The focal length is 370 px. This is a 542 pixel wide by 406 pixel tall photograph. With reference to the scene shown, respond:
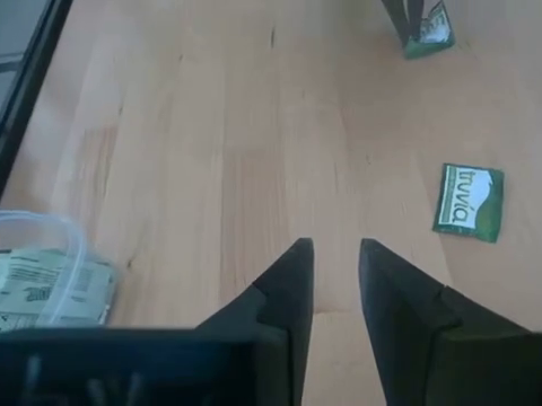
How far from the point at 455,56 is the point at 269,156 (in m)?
0.173

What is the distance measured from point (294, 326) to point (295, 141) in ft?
0.727

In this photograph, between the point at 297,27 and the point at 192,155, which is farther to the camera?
the point at 297,27

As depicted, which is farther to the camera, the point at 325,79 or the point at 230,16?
the point at 230,16

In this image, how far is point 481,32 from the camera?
293 mm

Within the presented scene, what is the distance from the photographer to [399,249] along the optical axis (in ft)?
0.722

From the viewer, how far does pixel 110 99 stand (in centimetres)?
34.1

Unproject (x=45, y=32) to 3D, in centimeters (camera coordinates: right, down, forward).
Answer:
(-24.1, -18.4, 41.1)

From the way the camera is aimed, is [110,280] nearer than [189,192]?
Yes

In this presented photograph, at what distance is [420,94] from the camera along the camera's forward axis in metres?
0.275

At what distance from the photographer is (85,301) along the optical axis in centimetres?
21.8

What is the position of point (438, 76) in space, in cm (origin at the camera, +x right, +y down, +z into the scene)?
(13.3, -10.1, 28.0)

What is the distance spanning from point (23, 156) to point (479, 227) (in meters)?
0.362

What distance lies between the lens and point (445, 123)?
0.258 m

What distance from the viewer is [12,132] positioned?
13.50 inches

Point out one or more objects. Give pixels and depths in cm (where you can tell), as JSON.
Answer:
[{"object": "clear cup", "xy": [9, 282]}, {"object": "flat packet", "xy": [468, 200], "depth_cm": 22.3}]

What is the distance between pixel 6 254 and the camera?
209mm

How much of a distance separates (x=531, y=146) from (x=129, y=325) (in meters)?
0.289
